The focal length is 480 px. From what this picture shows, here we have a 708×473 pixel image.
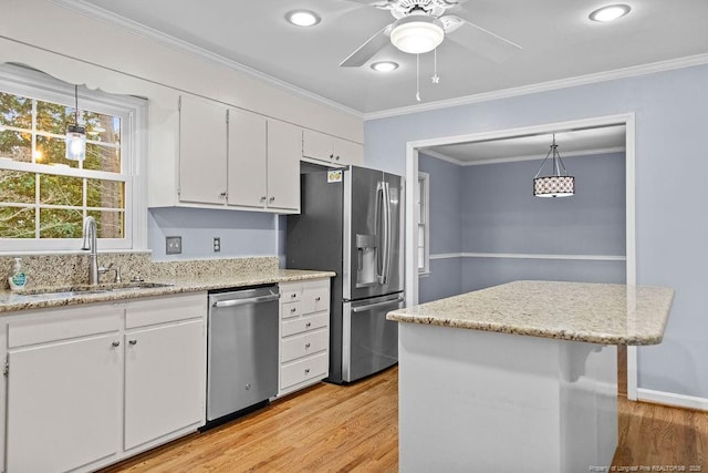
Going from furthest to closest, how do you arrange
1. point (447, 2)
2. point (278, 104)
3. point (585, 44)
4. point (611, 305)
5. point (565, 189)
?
point (565, 189), point (278, 104), point (585, 44), point (447, 2), point (611, 305)

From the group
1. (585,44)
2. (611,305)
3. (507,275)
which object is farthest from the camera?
(507,275)

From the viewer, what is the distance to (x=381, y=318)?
421cm

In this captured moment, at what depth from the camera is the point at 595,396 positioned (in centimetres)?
201

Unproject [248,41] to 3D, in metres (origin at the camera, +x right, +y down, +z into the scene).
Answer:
(-0.67, -1.24, 3.07)

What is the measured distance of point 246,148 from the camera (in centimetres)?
354

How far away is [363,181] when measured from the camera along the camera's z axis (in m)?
3.98

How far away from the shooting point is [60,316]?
7.12 ft

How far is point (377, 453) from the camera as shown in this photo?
8.64 feet

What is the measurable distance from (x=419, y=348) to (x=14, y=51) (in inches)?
93.7

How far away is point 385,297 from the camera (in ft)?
14.0

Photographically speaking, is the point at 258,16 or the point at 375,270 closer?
the point at 258,16

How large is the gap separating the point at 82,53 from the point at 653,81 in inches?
147

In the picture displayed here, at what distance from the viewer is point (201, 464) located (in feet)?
8.13

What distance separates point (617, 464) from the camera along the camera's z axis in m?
2.50

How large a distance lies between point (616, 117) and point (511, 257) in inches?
154

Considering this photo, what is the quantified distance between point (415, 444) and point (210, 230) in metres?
2.37

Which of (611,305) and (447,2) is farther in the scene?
(447,2)

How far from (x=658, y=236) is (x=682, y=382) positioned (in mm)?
1022

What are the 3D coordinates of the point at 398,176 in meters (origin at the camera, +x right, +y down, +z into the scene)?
(0.41, -0.55, 4.43)

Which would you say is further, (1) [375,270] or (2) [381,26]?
(1) [375,270]

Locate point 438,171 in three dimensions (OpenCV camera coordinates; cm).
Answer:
(119, -92, 679)

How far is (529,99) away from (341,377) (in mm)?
2747
